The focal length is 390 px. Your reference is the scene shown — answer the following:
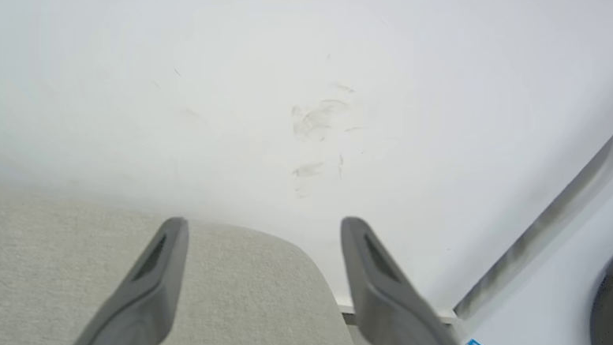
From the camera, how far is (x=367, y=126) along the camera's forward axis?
609mm

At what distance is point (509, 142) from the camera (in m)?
0.678

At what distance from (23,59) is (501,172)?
0.748m

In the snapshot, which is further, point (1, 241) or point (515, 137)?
point (515, 137)

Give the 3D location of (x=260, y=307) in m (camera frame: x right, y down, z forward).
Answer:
(-0.044, 0.131, 0.362)

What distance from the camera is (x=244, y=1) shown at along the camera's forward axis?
1.584 ft

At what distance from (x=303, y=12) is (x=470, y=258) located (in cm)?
60.7

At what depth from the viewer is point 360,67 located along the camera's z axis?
0.559 metres

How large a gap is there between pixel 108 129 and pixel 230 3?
0.237m

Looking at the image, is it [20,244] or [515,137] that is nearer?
[20,244]

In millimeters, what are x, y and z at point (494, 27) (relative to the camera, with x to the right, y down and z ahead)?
(252, -196, 571)

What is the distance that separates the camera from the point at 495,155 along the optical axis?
689mm

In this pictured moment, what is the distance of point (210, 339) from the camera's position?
308 mm

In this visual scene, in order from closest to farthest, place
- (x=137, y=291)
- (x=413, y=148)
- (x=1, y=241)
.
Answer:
(x=137, y=291), (x=1, y=241), (x=413, y=148)

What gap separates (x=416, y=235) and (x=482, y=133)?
218mm

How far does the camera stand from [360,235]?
0.099m

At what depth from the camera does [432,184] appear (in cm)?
69.6

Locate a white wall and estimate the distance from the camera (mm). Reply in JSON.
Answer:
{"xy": [229, 46], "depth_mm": 504}
